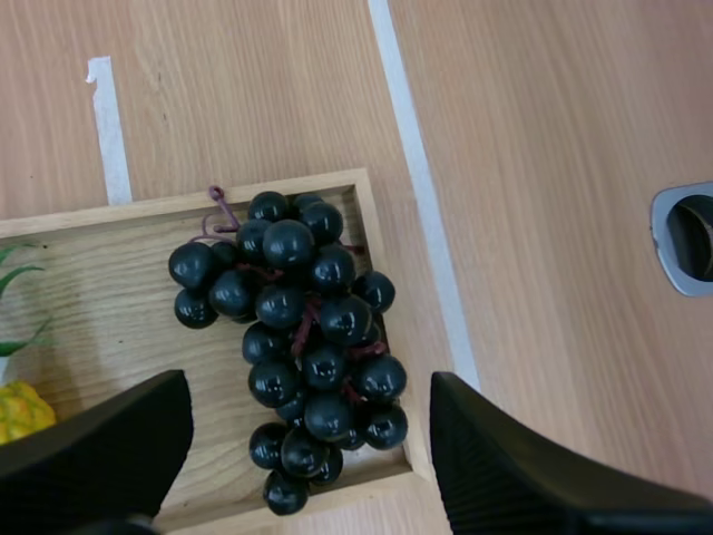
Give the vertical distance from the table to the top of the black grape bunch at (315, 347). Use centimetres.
It reaches 6.7 centimeters.
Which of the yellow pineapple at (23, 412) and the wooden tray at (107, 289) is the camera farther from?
The farther one is the wooden tray.
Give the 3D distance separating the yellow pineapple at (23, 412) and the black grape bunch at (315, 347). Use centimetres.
approx 11.9 centimeters
